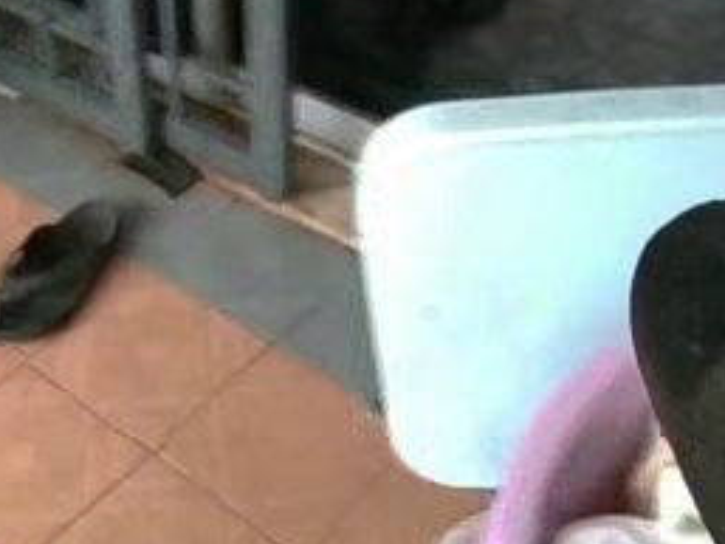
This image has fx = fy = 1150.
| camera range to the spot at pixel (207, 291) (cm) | 122 |
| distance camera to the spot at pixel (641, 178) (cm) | 45 |
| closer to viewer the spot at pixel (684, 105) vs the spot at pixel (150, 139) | spot at pixel (684, 105) |
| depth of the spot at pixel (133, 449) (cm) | 108 |
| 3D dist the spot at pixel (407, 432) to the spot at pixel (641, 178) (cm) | 15 |
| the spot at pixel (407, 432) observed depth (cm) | 51 |
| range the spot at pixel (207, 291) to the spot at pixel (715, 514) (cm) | 114 |
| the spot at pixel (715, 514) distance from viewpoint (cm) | 10 |
